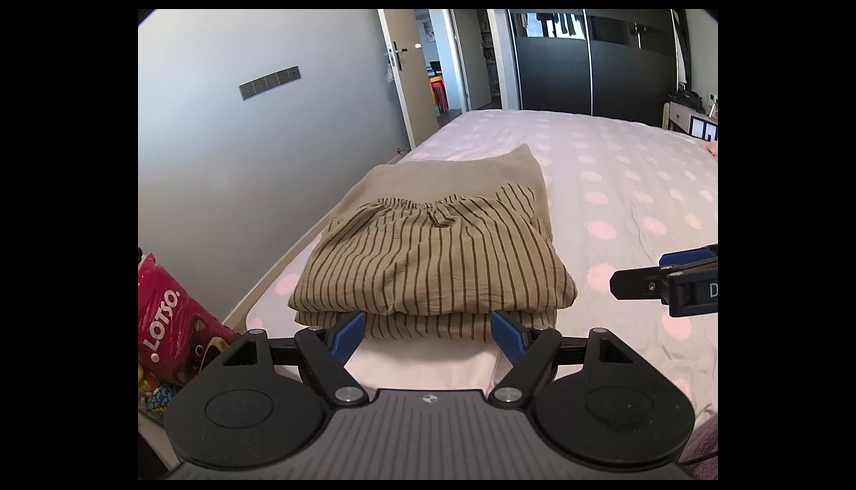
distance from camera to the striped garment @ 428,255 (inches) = 10.6
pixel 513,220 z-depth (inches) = 11.9
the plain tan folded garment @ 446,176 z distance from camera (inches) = 25.3
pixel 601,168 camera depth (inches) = 30.4
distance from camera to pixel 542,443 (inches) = 1.6
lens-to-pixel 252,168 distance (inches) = 43.3
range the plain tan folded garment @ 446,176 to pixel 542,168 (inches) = 15.3
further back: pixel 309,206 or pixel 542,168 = pixel 309,206
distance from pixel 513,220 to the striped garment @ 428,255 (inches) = 4.4
